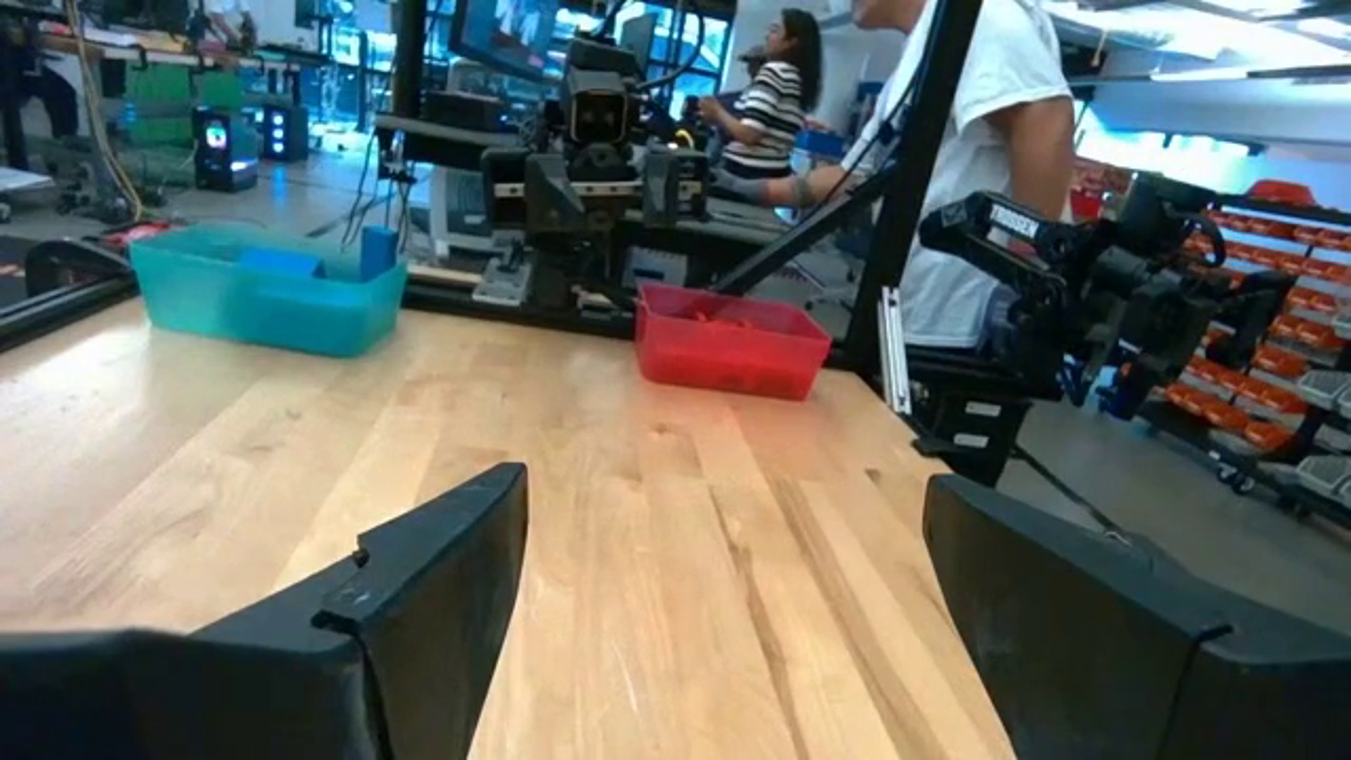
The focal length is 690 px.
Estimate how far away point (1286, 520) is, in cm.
281.9
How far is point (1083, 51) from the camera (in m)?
4.658
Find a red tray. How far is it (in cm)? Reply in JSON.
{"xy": [720, 340], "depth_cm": 65.5}
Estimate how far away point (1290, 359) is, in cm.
302.8
